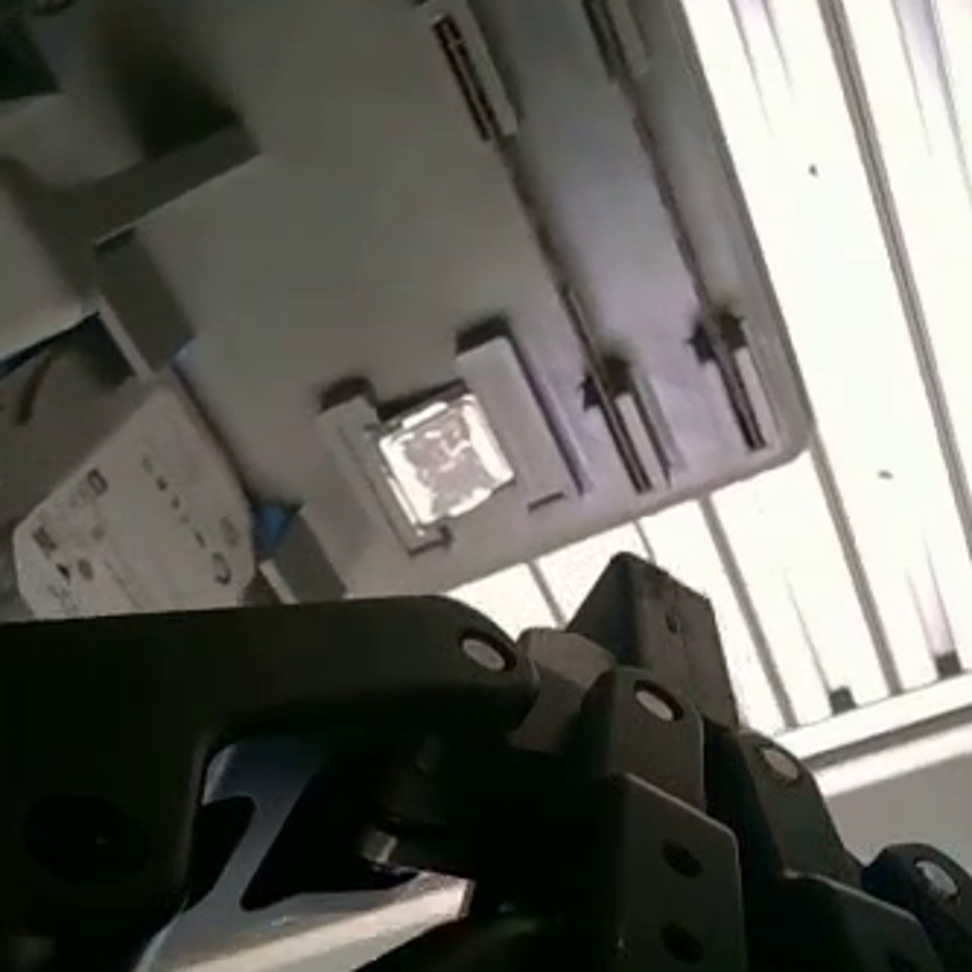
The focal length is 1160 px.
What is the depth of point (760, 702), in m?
0.42
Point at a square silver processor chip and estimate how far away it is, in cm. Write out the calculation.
Pixel: (445, 465)
Opposite edges: (417, 409), (468, 511)
Apparent size = sqrt((468 - 417)^2 + (511 - 409)^2) = 114 px
Real size ≈ 3.5 cm
Depth = focal length * real size / apparent size = 1160 * 3.5 / 114 = 35.6 cm
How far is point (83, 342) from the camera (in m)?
0.30
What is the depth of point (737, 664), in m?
0.41
